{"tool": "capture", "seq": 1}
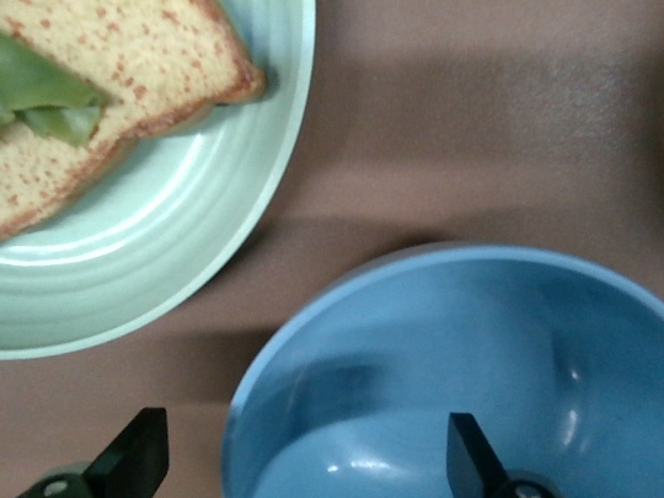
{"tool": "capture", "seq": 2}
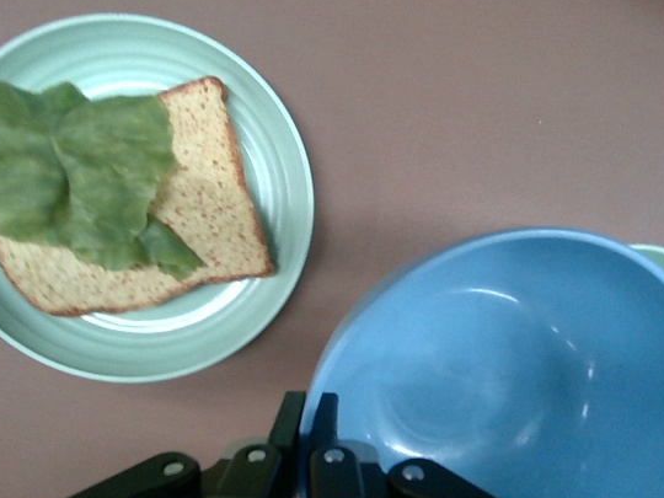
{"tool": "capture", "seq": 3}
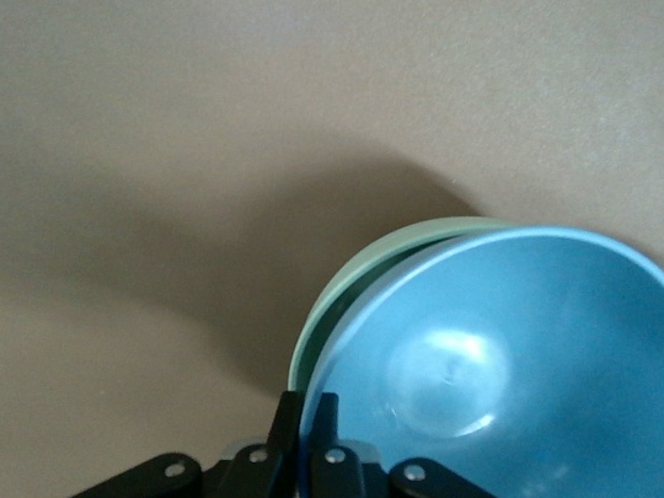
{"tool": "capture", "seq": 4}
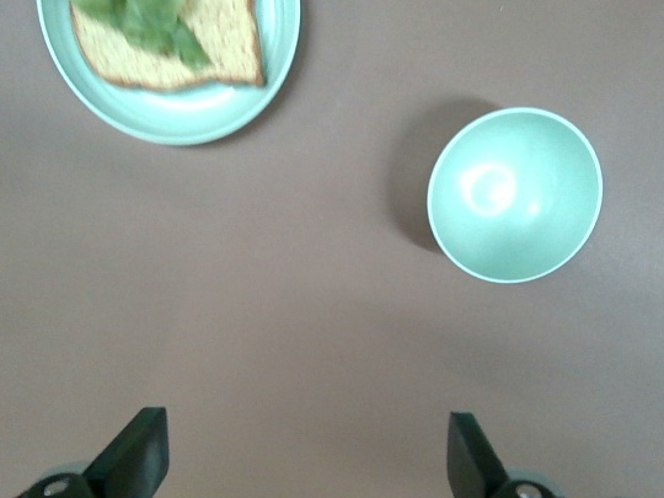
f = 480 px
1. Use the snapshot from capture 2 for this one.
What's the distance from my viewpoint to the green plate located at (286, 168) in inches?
Roughly 10.9 inches from the viewpoint.
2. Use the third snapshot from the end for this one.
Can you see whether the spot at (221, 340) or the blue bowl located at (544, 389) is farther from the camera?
The spot at (221, 340), it's more distant.
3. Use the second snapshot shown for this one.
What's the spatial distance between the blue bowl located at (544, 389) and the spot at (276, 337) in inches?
roughly 6.6 inches
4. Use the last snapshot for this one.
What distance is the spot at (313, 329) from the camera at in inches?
Around 17.5 inches.
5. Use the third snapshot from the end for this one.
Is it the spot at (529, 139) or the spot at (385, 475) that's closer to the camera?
the spot at (385, 475)
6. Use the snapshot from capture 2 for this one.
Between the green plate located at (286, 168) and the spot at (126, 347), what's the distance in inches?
They're about 5.5 inches apart.
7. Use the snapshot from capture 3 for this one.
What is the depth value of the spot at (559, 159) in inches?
That's 7.9 inches.
